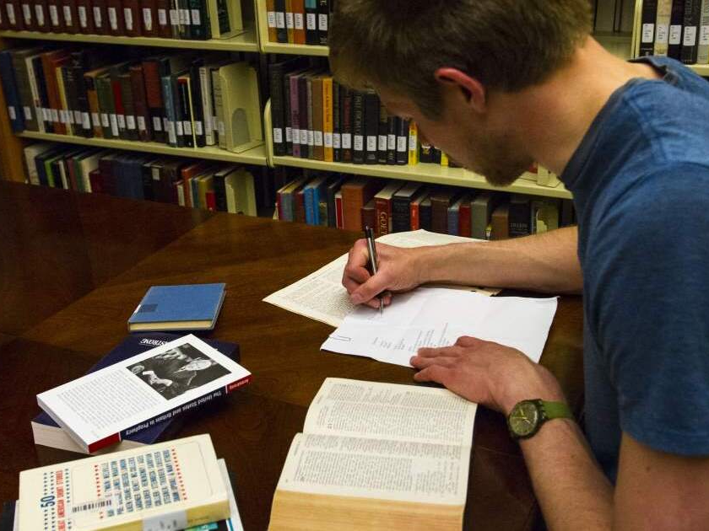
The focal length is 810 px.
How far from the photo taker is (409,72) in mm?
889

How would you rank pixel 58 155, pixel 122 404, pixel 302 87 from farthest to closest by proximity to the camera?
pixel 58 155 > pixel 302 87 > pixel 122 404

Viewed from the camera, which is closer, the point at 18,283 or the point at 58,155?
the point at 18,283

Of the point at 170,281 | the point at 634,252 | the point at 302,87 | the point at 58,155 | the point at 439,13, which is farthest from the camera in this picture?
the point at 58,155

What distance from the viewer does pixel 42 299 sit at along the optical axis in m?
1.42

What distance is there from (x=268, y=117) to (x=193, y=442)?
1.95 meters

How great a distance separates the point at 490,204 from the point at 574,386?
1621 mm

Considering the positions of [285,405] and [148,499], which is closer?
[148,499]

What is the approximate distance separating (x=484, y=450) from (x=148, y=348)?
0.52m

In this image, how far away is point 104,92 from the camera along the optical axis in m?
3.02

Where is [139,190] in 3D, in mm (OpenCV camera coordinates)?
(-855, -297, 3194)

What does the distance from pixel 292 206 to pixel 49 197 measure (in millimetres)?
1139

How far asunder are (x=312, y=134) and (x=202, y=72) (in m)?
0.46

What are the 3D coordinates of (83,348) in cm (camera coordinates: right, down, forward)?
(-42, 13, 125)

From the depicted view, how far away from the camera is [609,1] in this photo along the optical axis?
2.57m

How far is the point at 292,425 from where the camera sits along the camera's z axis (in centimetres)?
105

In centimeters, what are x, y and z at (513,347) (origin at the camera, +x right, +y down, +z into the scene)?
(23, 12, 118)

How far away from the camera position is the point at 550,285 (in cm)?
135

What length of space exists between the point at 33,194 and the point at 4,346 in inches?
30.4

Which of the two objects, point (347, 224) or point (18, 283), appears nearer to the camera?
point (18, 283)

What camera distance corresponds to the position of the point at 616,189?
2.50 ft

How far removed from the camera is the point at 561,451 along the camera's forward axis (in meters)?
0.94

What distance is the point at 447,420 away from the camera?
1020 mm
